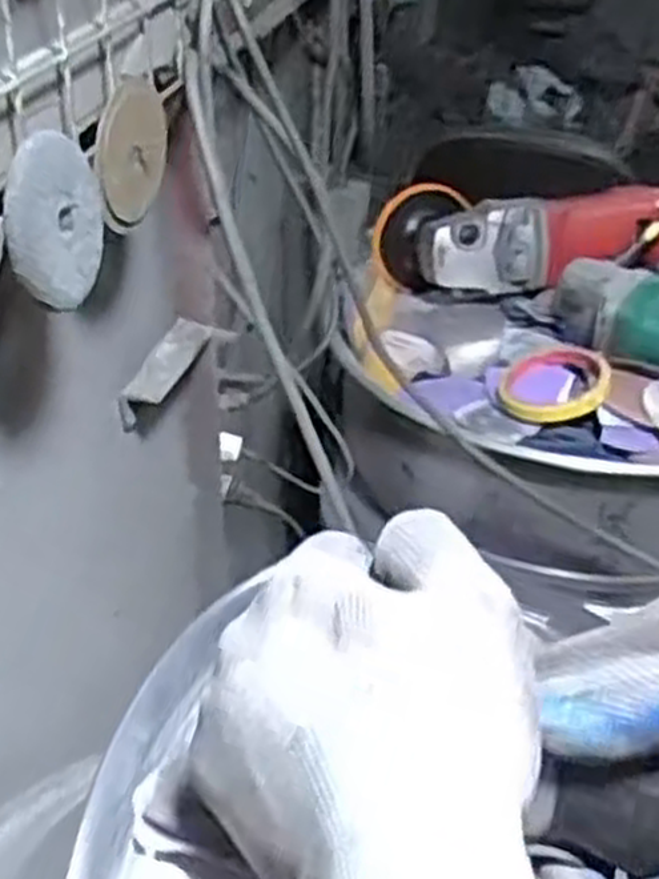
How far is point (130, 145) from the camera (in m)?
0.588
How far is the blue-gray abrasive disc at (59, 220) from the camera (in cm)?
50.9
